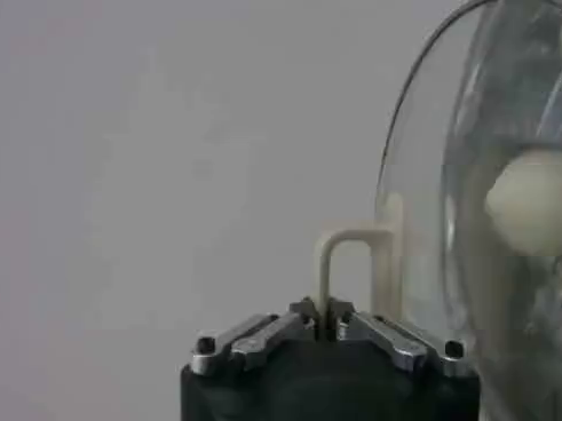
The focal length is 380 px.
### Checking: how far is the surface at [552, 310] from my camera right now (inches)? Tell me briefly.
10.1 inches, roughly.

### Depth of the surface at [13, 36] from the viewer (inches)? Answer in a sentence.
It's roughly 20.9 inches from the lens.

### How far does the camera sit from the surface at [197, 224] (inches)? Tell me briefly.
Maybe 21.1 inches.

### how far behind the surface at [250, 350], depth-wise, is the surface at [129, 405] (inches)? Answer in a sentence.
Depth difference is 16.6 inches.

